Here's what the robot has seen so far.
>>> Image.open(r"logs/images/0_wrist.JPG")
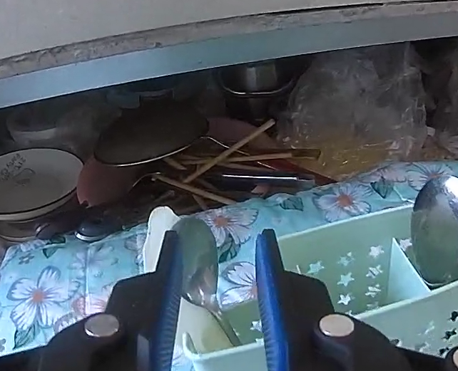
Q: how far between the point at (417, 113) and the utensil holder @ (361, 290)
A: 41.0 cm
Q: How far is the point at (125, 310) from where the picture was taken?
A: 9.0 cm
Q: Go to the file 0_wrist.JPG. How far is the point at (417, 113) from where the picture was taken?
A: 57.5 cm
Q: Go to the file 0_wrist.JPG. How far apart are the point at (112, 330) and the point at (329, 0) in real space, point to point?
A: 26.7 cm
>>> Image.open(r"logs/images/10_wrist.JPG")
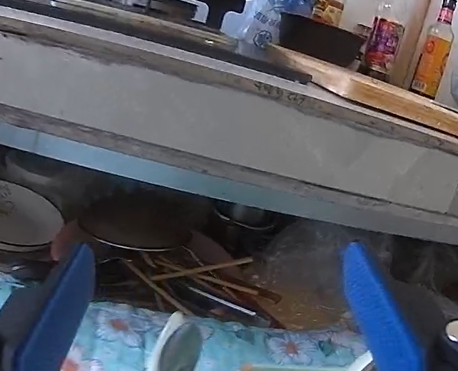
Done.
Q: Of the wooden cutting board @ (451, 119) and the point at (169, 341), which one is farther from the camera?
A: the wooden cutting board @ (451, 119)
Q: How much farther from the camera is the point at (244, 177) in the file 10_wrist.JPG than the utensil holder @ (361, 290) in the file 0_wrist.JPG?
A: 8.9 cm
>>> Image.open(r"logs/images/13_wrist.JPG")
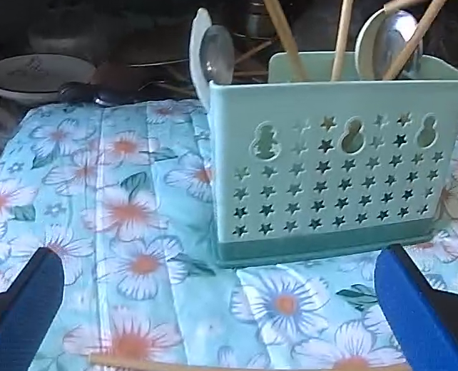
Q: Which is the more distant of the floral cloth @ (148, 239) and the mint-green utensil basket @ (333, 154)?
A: the floral cloth
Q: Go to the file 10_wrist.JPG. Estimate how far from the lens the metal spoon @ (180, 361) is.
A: 24.5 cm
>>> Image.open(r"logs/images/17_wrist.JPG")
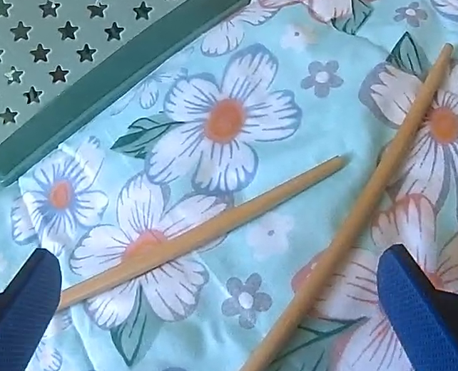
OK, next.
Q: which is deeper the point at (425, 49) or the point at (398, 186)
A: the point at (425, 49)
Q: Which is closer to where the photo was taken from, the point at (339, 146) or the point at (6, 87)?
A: the point at (339, 146)
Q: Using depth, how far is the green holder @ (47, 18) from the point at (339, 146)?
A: 14.9 cm
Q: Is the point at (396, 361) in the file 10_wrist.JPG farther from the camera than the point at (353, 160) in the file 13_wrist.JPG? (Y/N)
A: N
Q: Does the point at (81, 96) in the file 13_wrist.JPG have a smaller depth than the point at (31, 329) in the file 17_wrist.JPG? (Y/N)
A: N
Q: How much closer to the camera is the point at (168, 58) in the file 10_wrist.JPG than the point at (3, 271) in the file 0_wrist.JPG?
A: 11.0 cm
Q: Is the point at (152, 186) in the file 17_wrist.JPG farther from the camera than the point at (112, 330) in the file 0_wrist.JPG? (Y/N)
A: Y
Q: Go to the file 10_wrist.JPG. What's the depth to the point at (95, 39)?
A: 28.4 cm
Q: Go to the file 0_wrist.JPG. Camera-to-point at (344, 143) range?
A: 57.3 cm
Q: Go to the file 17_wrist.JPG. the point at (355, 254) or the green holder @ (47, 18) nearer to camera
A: the point at (355, 254)
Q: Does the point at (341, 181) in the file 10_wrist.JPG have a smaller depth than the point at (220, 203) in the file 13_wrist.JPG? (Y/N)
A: N
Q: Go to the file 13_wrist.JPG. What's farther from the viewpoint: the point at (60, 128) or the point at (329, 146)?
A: the point at (60, 128)
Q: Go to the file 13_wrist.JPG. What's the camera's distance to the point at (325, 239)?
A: 32.2 cm
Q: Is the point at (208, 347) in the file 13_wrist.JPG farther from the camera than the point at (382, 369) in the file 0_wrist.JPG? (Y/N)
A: Y
